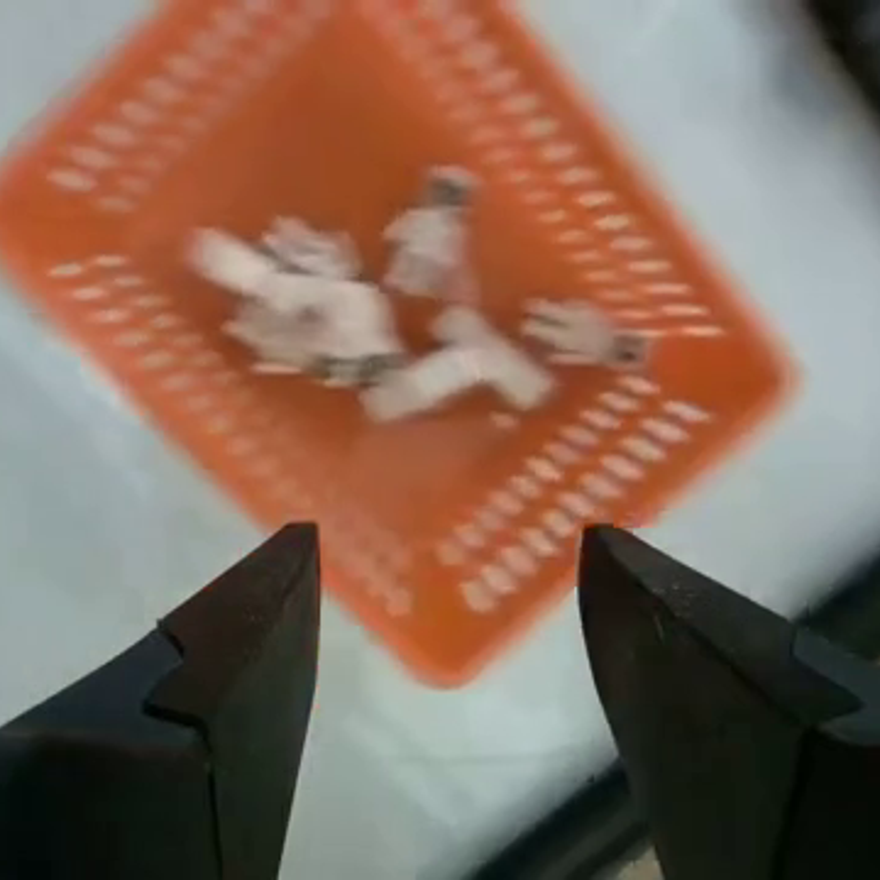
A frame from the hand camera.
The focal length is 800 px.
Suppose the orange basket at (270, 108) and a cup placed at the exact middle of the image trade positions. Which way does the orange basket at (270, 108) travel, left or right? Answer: Right
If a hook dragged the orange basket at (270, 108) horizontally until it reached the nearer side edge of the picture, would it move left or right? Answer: Left
